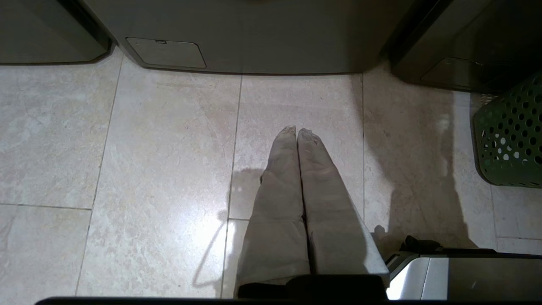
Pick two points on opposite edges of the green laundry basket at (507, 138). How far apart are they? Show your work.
Physical size ≈ 21.3 cm
Endpoints: (507, 91), (507, 185)
Size in pixels = 185 - 91 = 94 px
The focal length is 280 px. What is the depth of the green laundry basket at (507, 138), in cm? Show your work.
Depth = focal length · physical size / size in pixels = 280 · 21.3 / 94 = 63.4 cm
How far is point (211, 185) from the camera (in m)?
0.694
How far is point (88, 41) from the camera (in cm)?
66.7
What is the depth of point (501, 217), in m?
0.681
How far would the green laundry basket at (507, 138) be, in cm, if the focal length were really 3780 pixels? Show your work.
Depth = focal length · physical size / size in pixels = 3780 · 21.3 / 94 = 856.5 cm
